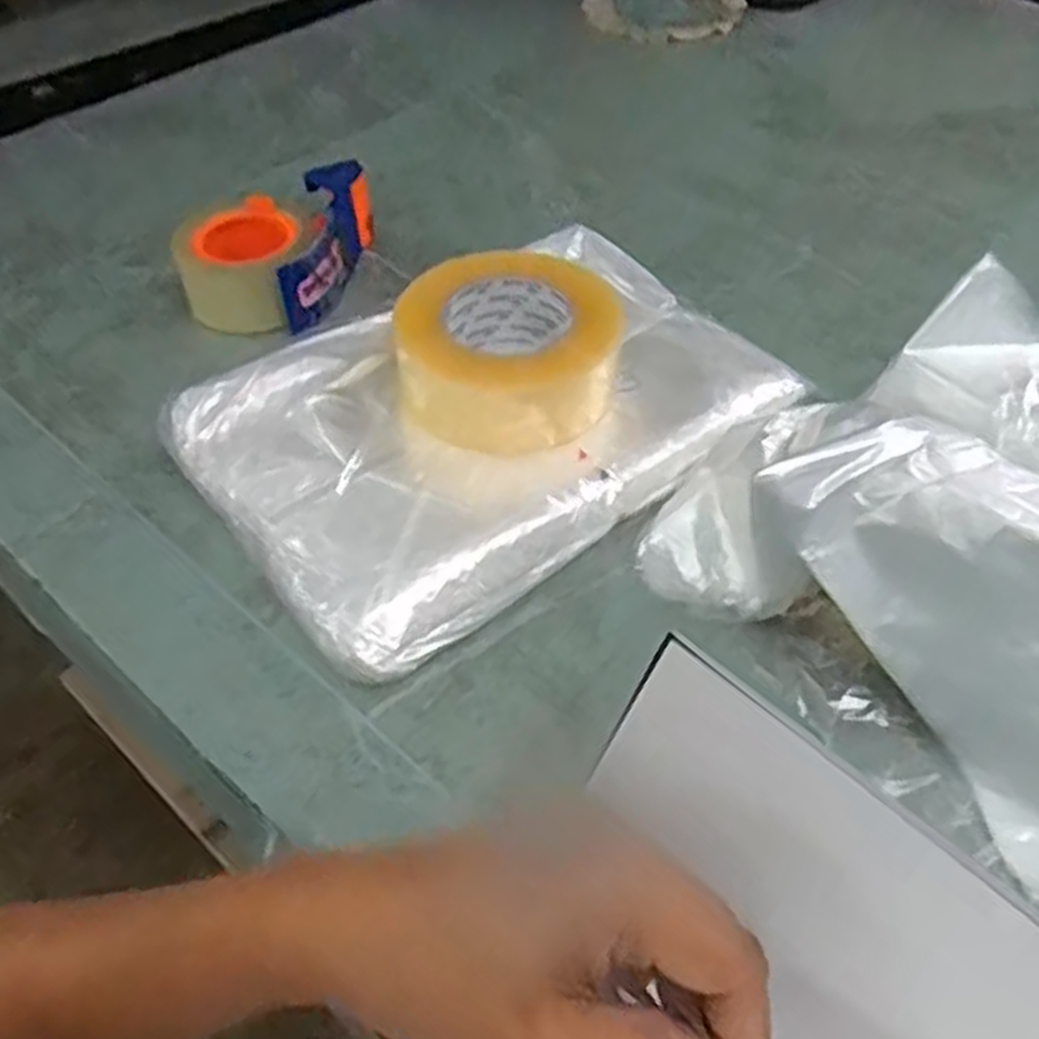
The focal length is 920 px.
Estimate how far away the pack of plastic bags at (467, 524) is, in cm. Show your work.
Edges: (256, 561), (657, 278)
Actual span ~ 30.0 cm
Span in the image = sqrt((657 - 256)**2 + (561 - 278)**2) = 491 px
Distance = focal length * actual span / span in the image = 920 * 30.0 / 491 = 56.2 cm
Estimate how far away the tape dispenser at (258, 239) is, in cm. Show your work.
Edges: (187, 301), (373, 220)
Actual span ~ 15.0 cm
Span in the image = sqrt((373 - 187)**2 + (301 - 220)**2) = 203 px
Distance = focal length * actual span / span in the image = 920 * 15.0 / 203 = 68.0 cm
